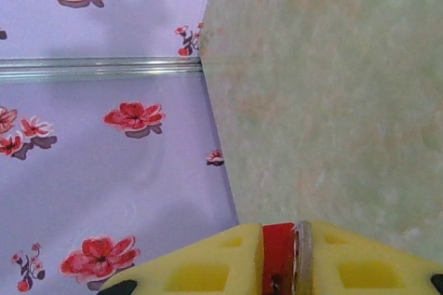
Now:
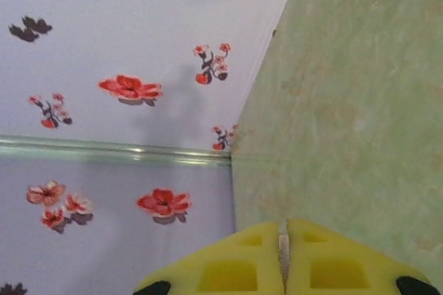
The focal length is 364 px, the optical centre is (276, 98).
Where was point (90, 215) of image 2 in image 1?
[53, 137]
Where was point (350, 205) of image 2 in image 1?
[358, 54]
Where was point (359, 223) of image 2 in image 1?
[373, 70]
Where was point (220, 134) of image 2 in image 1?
[185, 36]
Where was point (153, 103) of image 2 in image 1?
[102, 3]
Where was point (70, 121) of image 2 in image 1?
[4, 35]
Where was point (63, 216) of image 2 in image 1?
[22, 142]
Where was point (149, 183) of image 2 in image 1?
[114, 98]
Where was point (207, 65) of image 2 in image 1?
out of view
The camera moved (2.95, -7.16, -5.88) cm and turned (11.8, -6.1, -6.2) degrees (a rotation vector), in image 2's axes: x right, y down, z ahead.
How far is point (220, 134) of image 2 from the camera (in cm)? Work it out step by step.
Match in image 1: (185, 36)
Lens distortion: small
Without the rotation = (185, 36) rotated by (-11.8, 6.1, 6.2) degrees = (229, 105)
Parallax in y = 105 − 134 = -29 px
Pixels from centre = 105 − 98 = 7 px
Depth = (focal length × move down − pixels from centre × move ahead) / parallax = (364 × (-7.16) − 7 × (-5.88)) / (-29) = (-2606.24 − (-41.16)) / (-29) = -2565.08 / (-29) = 88.5 cm
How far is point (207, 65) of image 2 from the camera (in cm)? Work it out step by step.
Match in image 1: out of view, so can't triangulate
Depth by eye ≈ 69.7 cm
